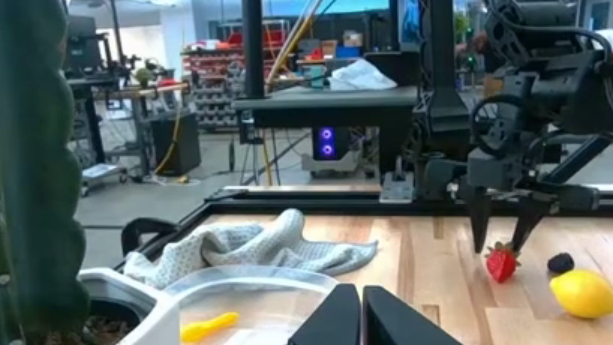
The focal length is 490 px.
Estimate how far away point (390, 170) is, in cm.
103.8
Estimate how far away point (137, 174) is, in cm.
482.9
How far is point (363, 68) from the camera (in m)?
1.466
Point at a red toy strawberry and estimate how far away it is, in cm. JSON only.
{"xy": [502, 263], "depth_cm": 56.1}
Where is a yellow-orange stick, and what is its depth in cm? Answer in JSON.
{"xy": [197, 330], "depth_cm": 48.0}
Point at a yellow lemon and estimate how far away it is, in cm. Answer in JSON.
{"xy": [586, 296], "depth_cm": 46.8}
